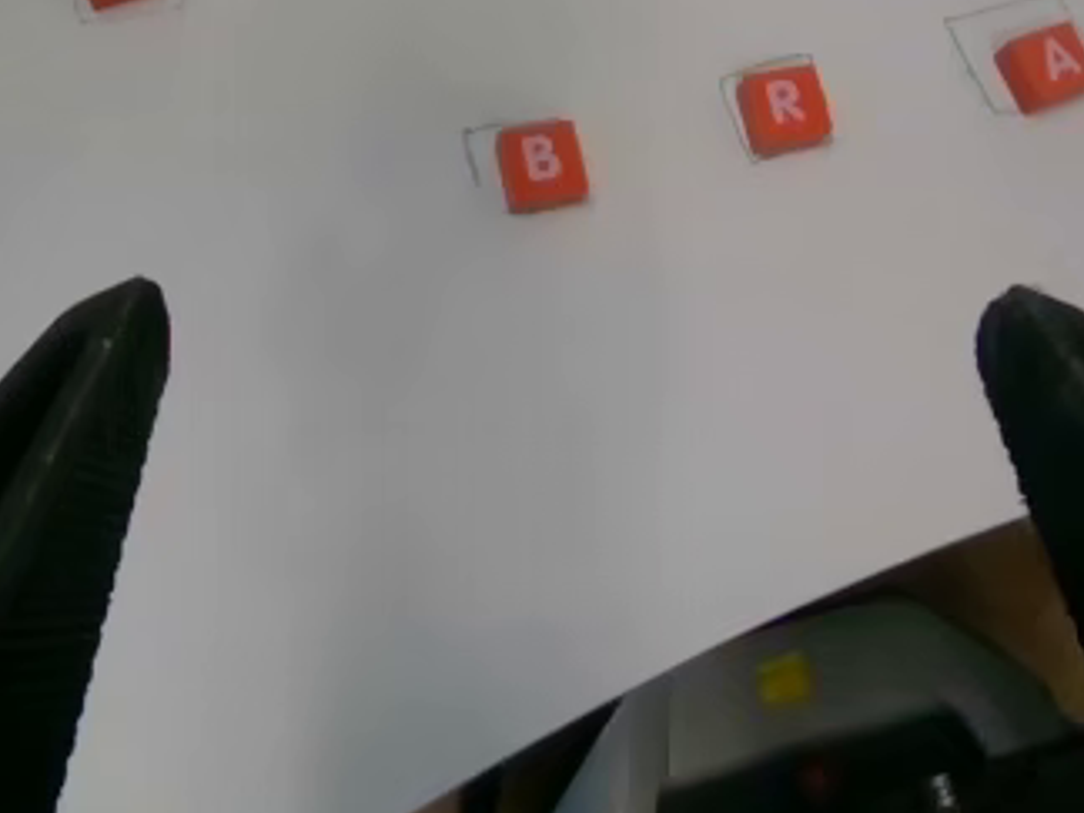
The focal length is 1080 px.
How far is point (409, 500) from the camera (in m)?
0.395
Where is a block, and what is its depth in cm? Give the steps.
Location: (536, 145)
Endpoints: (530, 126), (552, 210)
Size in the image = sqrt((552 - 530)^2 + (210 - 126)^2) = 87 px
Actual size: about 3.4 cm
Distance = focal length * actual size / size in the image = 1080 * 3.4 / 87 = 42.2 cm
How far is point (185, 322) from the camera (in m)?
0.401
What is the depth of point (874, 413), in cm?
42.0
